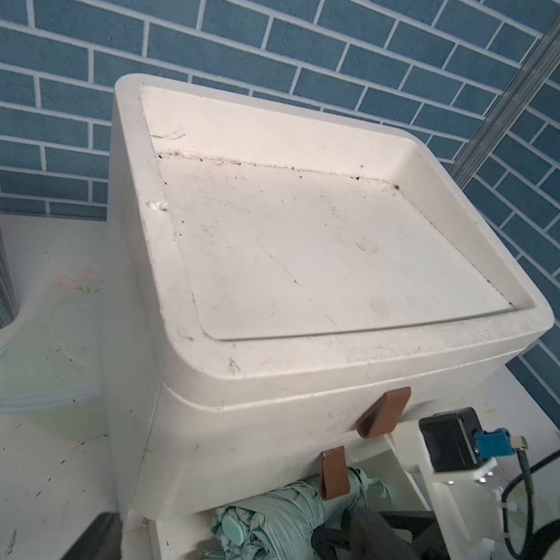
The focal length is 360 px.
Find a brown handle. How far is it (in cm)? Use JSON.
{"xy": [382, 416], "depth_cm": 21.1}
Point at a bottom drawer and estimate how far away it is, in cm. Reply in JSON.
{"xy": [179, 536], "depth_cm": 31.2}
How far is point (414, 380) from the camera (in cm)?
20.3
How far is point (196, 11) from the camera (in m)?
0.433
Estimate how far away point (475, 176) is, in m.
0.710
